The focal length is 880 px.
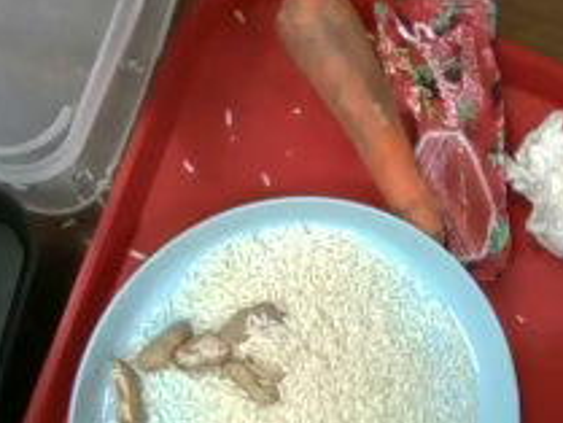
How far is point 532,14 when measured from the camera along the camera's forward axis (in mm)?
421

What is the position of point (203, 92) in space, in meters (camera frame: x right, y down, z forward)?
(-0.033, -0.052, 0.391)

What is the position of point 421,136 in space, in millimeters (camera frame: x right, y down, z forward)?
(64, -34, 393)

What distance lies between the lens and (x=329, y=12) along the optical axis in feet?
1.206

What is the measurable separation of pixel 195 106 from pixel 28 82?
6.8cm

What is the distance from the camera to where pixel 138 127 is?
1.229ft

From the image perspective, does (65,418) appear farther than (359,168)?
No

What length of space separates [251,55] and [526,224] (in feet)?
0.474

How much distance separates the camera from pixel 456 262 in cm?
37.6

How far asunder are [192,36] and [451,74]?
0.116 m

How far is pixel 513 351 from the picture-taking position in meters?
0.396

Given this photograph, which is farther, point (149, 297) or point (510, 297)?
point (510, 297)

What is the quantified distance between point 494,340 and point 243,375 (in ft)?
0.356

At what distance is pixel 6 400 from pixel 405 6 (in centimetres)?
23.2

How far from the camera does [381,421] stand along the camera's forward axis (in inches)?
14.89

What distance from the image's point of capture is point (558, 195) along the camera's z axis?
0.376m

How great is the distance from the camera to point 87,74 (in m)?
0.384

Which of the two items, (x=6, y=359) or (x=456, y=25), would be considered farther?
(x=456, y=25)

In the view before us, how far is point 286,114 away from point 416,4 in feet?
0.254

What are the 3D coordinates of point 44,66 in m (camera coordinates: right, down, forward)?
(-0.098, -0.062, 0.382)

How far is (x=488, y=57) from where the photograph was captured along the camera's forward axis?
0.385 metres
